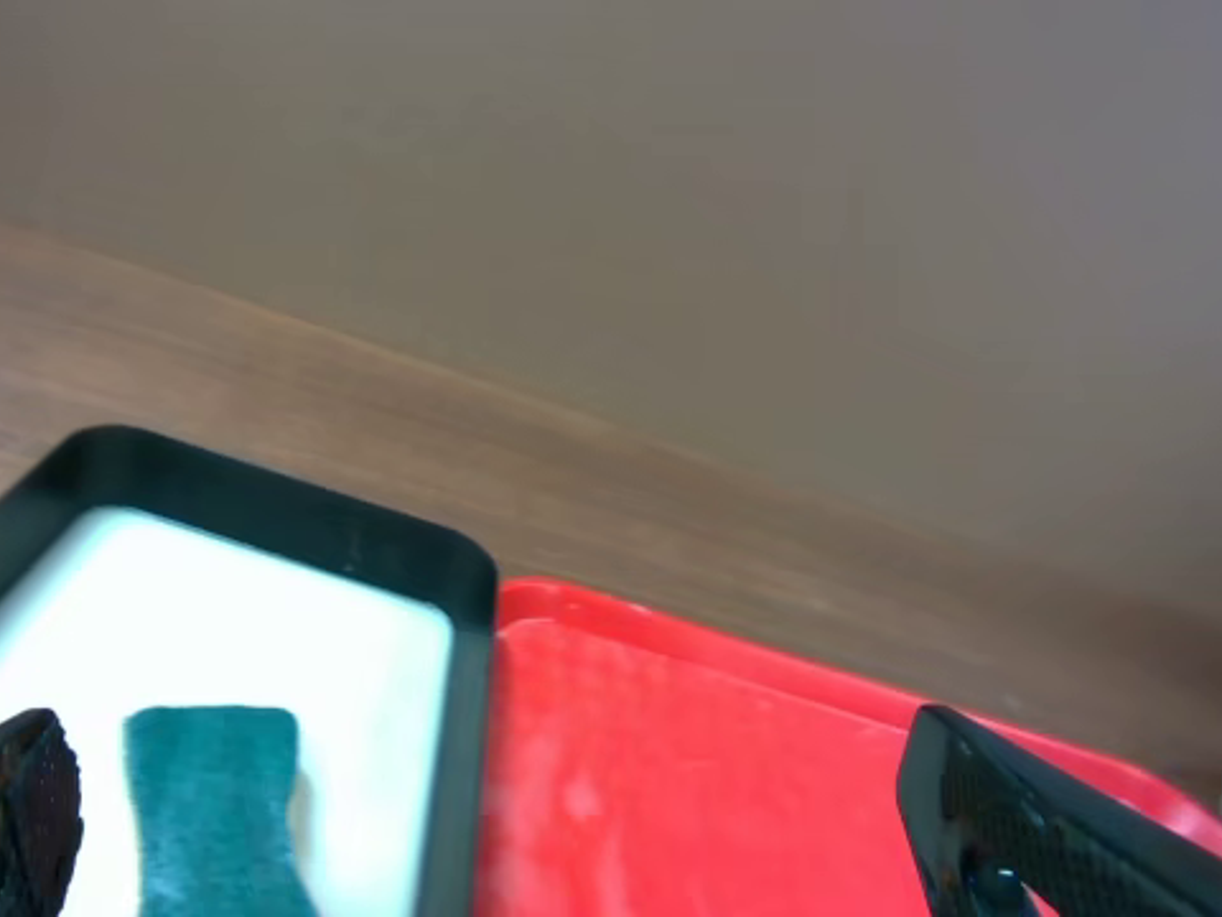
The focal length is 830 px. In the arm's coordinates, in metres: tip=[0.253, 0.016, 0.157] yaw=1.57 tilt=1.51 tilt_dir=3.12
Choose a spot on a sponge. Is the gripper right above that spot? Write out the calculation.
Sponge: at (217, 796)
Where the gripper would land: below the picture
Offset right in the picture ≈ -0.032 m
Offset up in the picture ≈ 0.088 m
Picture right, in the arm's axes = (cos(yaw), sin(yaw)) = (cos(1.57), sin(1.57)) = (0.001, 1.000)
Picture up, in the arm's axes = (-sin(yaw), cos(yaw)) = (-1.000, 0.001)
Move = offset right × picture right + offset up × picture up = -0.032 × (0.001, 1.000) + 0.088 × (-1.000, 0.001) = (-0.088, -0.032) m
Goal = tip + move = (0.253, 0.016) + (-0.088, -0.032) = (0.165, -0.016) m
Length of the move = √((-0.088)² + (-0.032)²) = 0.094 m
Lined up (within 0.02 m)? 0.094 ≥ 0.02, so no
